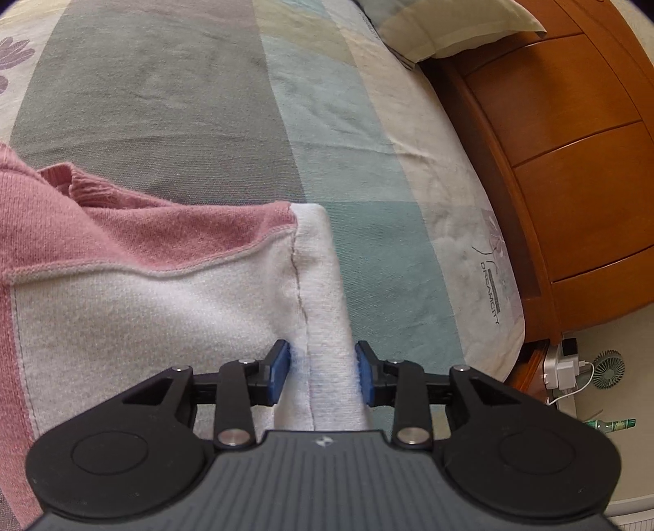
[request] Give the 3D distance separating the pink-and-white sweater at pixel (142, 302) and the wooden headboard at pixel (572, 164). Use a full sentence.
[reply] The Euclidean distance from the pink-and-white sweater at pixel (142, 302) to the wooden headboard at pixel (572, 164) measures 72.2 cm.
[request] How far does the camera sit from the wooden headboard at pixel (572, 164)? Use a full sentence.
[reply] The camera is separated from the wooden headboard at pixel (572, 164) by 44.2 cm.
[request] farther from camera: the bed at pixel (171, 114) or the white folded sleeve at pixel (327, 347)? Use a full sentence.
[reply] Of the two, the bed at pixel (171, 114) and the white folded sleeve at pixel (327, 347), the farther is the bed.
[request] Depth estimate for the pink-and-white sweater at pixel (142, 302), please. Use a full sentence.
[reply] The camera is separated from the pink-and-white sweater at pixel (142, 302) by 12.1 cm.
